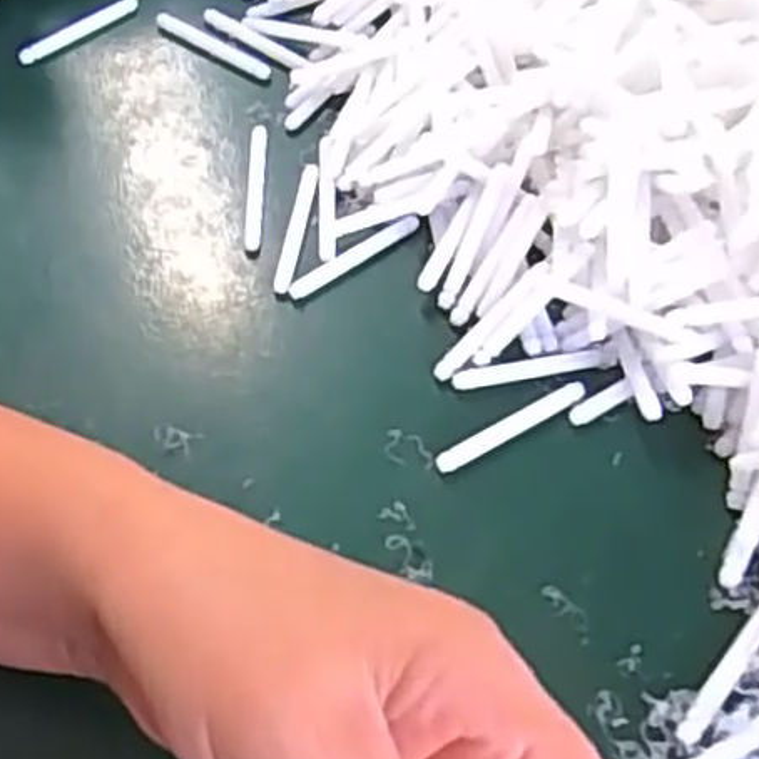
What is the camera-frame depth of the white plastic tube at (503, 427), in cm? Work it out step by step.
Edge pixels: (435, 469), (585, 386)
True span parallel to the image plane ≈ 5.8 cm
Span in the image = √((585 - 435)² + (469 - 386)²) = 171 px
Focal length ≈ 1030 px
Depth = focal length · true span / span in the image = 1030 · 5.8 / 171 = 34.9 cm
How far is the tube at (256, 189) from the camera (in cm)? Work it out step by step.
Edge pixels: (259, 124), (251, 254)
True span parallel to the image plane ≈ 5.2 cm
Span in the image = √((259 - 251)² + (254 - 124)²) = 130 px
Depth = focal length · true span / span in the image = 1030 · 5.2 / 130 = 41.2 cm
